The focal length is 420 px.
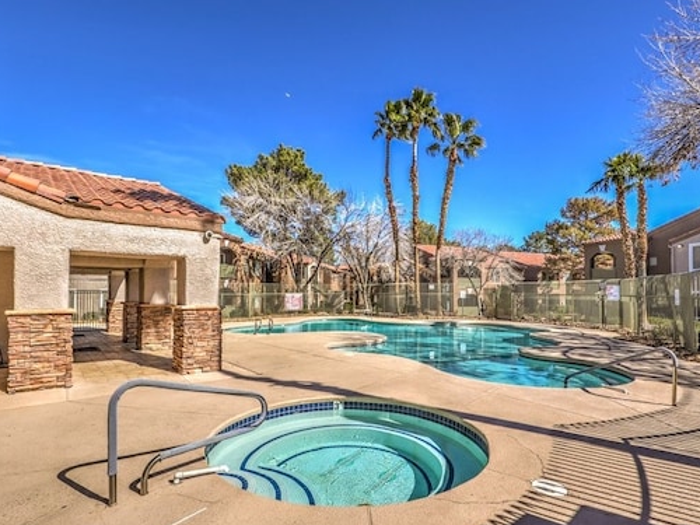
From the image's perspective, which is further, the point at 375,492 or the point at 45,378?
the point at 45,378

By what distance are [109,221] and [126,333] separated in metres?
6.43

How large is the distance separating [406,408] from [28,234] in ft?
21.0

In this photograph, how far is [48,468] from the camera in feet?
12.5

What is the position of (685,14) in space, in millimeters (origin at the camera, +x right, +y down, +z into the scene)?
(5294, -3902, 6707)

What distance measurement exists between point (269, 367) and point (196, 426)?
3.97 metres

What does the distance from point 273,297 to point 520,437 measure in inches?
853

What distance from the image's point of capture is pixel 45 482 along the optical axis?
355 centimetres

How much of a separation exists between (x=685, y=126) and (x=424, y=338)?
11.4 metres

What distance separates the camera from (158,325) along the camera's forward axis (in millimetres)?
11281

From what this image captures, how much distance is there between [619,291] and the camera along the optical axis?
58.0 ft

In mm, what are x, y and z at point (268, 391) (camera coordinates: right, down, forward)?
(-1324, 2095, 6720)

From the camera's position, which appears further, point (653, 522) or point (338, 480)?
point (338, 480)

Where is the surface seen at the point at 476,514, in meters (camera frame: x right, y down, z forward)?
(0.94, 1.86, 3.02)

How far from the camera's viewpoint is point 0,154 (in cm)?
914

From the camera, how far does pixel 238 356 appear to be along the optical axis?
34.1 ft

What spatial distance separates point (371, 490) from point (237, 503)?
1.59m

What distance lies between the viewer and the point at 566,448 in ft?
14.1

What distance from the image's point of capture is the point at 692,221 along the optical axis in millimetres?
22043

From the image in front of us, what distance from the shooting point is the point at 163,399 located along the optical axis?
20.2 ft

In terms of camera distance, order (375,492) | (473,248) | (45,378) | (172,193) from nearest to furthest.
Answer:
(375,492), (45,378), (172,193), (473,248)

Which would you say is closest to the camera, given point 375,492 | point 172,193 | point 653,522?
point 653,522

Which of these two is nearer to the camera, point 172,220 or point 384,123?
point 172,220
